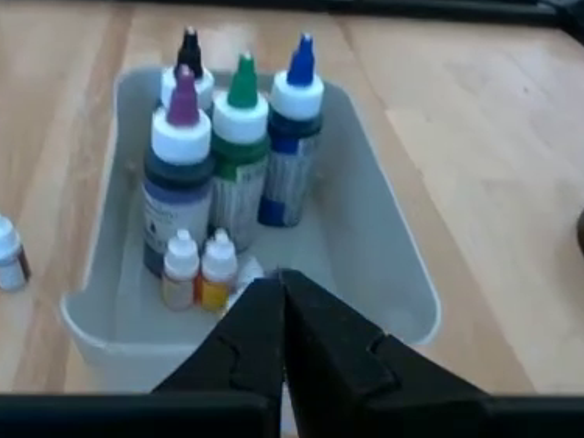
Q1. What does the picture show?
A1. A pale plastic tray holding several bottles sits on a wooden surface, with a dark gripper in the foreground.

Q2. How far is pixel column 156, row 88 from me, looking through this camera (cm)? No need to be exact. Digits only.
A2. 29

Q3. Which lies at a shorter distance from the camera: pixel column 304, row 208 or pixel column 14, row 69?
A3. pixel column 304, row 208

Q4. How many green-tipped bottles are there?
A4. There is one green-tipped bottle.

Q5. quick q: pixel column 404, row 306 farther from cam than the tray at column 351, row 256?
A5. no

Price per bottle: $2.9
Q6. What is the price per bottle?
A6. $2.9 per bottle

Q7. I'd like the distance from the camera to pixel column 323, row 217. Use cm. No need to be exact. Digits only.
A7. 33

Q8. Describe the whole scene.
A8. A light grey tray on a light wooden surface holds larger bottles with black, purple, green and blue tips, along with small white-capped bottles. Another small white-capped bottle stands outside the tray on the left. Dark gripper parts reach in from the bottom of the view.

